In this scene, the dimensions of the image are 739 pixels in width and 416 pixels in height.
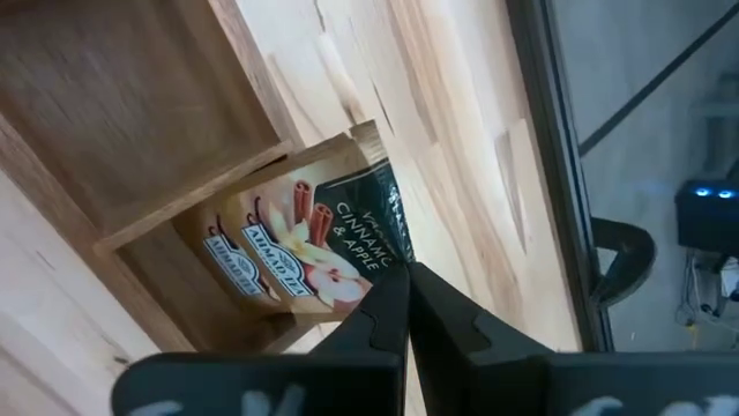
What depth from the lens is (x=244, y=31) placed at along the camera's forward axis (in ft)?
0.415

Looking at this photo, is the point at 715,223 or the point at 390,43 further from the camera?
the point at 715,223

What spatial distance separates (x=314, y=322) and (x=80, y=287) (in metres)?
0.095

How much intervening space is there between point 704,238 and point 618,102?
1.654m

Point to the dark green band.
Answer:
[379, 249]

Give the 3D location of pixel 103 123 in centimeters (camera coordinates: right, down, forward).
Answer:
(-10.3, -3.3, 14.3)

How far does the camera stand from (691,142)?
2603 mm

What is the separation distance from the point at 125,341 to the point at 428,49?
0.724 feet

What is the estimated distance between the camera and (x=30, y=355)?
0.475 feet

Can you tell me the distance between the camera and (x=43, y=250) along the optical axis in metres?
0.142

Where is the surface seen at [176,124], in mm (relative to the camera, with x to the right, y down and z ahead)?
(-81, -35, 156)

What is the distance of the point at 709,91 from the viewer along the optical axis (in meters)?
2.631

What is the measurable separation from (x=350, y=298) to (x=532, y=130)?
231mm

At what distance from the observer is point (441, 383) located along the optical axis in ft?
0.234

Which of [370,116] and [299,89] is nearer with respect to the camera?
[299,89]

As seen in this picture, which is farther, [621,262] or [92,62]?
[621,262]

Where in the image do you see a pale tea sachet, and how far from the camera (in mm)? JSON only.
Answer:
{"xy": [303, 237], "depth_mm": 129}

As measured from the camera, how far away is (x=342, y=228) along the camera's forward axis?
117 mm

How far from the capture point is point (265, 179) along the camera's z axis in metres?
0.124
